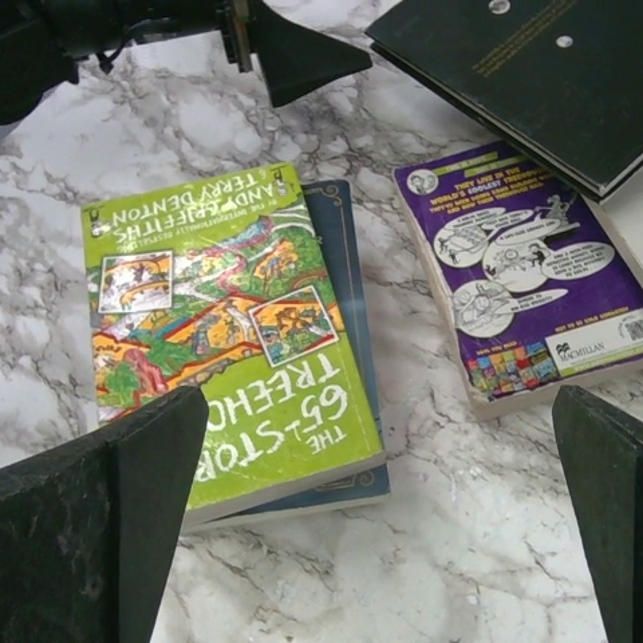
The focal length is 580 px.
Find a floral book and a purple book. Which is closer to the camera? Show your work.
Floral book: at (215, 304), depth ≈ 31.9 cm
Purple book: at (541, 298), depth ≈ 38.2 cm
Depths: 31.9 < 38.2
Answer: floral book
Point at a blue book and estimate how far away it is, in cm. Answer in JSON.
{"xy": [361, 489], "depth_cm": 29.9}
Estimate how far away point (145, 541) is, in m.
0.112
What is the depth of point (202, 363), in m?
0.302
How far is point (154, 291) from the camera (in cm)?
32.1
